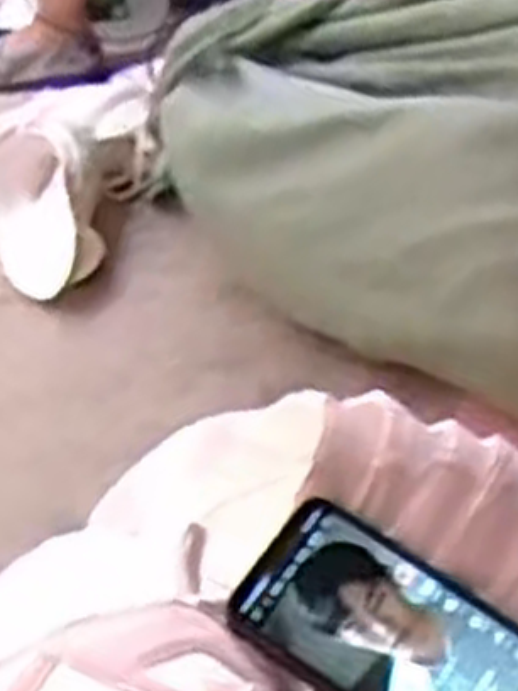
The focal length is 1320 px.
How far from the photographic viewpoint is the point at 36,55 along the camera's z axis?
2112 mm

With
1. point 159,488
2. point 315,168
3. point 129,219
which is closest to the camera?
point 159,488

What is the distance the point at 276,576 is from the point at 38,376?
3.241 feet

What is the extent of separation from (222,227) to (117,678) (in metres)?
1.029

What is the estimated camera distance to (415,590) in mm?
609

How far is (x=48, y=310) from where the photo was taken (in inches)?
62.45

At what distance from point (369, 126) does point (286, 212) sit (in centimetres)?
13.9

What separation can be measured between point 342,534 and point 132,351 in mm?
922

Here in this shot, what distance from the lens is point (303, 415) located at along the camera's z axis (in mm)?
739

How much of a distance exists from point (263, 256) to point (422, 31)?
0.296 metres

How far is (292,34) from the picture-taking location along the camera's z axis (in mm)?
1492

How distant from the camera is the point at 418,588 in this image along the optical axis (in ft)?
1.997

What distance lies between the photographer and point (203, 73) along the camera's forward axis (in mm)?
1449

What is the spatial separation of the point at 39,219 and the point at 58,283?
120mm

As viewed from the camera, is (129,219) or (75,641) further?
(129,219)

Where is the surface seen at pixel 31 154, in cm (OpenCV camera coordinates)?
(-28.3, -23.7, 168.1)

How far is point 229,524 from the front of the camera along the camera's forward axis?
749mm

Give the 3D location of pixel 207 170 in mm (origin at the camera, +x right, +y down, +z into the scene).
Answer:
(-55, -190, 1449)

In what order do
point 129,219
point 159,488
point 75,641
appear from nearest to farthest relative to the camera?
1. point 75,641
2. point 159,488
3. point 129,219

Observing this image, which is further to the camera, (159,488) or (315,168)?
(315,168)

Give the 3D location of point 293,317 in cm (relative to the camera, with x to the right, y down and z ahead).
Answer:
(3.9, -3.1, 146.4)

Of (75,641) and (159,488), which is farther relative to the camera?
(159,488)

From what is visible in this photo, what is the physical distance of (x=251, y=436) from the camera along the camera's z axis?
0.761m
